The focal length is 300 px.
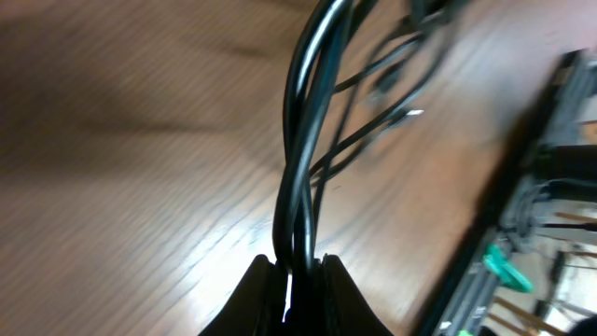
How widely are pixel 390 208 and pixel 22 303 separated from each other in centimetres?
26.8

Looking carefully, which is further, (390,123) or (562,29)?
(562,29)

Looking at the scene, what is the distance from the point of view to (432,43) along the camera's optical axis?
1.018 feet

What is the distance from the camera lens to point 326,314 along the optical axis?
0.062 m

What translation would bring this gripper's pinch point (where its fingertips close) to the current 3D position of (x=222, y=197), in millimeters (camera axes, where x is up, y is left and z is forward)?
(13, 54, 118)

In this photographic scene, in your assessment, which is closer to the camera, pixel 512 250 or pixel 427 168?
pixel 427 168

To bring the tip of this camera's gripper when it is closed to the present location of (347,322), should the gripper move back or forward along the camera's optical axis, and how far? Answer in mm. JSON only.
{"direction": "back", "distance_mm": 39}

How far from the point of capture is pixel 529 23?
39.4cm

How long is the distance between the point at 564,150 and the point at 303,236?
1.257 ft

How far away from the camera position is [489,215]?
1.120ft

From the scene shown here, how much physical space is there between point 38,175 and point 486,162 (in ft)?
1.341

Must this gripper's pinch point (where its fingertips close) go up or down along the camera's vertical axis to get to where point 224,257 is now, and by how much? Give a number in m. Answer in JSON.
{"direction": "down", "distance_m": 0.029}

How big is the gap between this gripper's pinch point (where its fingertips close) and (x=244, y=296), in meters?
0.033

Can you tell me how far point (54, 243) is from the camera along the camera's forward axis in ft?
0.557

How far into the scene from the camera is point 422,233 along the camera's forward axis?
1.000 ft

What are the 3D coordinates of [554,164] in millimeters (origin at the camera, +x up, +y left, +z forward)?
(4, -277, 327)

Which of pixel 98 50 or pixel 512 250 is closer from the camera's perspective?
pixel 98 50

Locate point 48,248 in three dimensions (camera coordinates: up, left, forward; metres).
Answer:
(-0.045, 0.142, 0.169)

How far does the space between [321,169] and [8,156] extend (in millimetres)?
195

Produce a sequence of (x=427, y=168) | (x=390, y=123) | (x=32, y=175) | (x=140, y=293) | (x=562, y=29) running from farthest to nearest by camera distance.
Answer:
(x=562, y=29), (x=427, y=168), (x=390, y=123), (x=140, y=293), (x=32, y=175)

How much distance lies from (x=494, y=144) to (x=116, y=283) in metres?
0.401

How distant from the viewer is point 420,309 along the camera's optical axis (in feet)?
0.999

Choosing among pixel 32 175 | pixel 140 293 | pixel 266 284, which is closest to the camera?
pixel 266 284

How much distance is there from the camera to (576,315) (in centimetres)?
189.8

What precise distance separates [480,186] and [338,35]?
343 mm

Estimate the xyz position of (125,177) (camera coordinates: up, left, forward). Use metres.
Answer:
(-0.006, 0.108, 0.186)

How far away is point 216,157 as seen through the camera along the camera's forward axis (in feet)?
0.693
